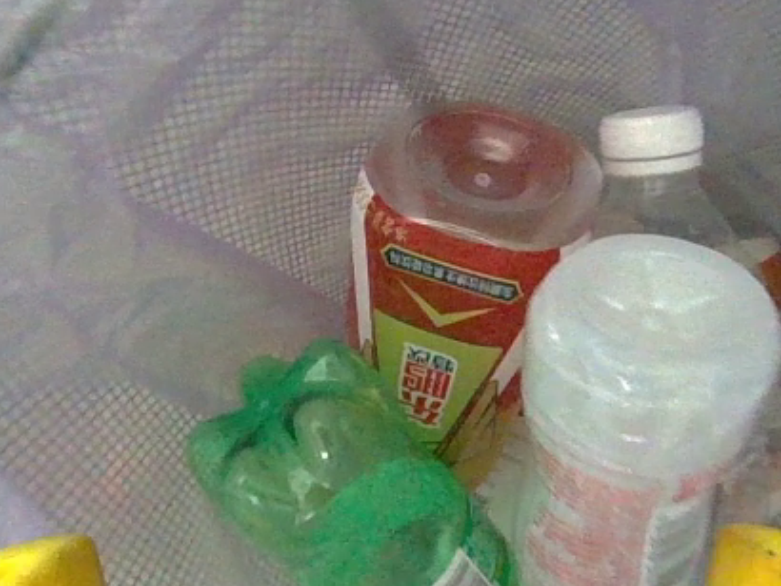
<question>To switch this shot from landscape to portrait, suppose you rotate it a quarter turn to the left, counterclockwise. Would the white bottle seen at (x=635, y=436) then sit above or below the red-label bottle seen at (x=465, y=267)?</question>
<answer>above</answer>
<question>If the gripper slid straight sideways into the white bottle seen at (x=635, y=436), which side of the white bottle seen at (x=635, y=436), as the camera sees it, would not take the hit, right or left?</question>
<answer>right</answer>
